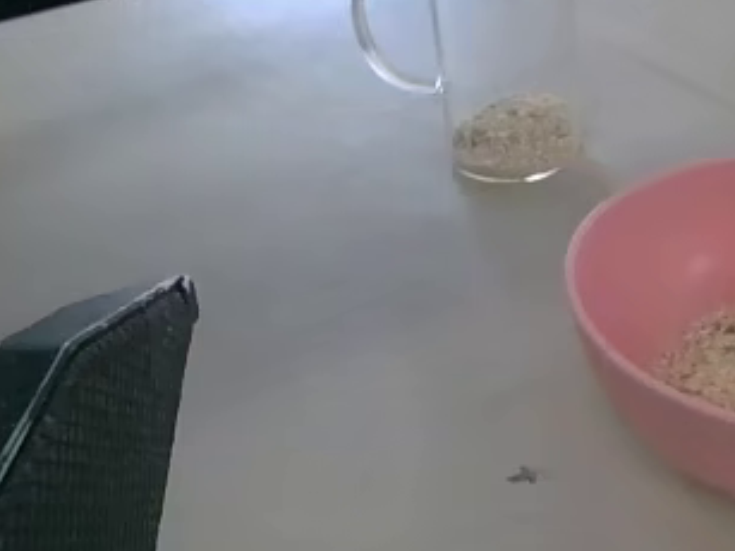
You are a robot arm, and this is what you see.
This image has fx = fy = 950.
The surface at (322, 386) from the surface at (240, 235), distance (centimetres)? Round it. Just the number. Answer: 12
When you look at this photo, can you tell me which of the two, the surface at (142, 451) or the surface at (240, 235), is positioned farther away from the camera that took it? Answer: surface at (240, 235)
Work out which of the surface at (563, 111) and the surface at (161, 494) is closer to the camera. Answer: surface at (161, 494)
In this picture, how far from the camera is the surface at (650, 453) (centimetres)? Round it. Just the number. Answer: 28
From where the camera sits, does the surface at (683, 53) lie nearer than the surface at (322, 386)? Answer: no
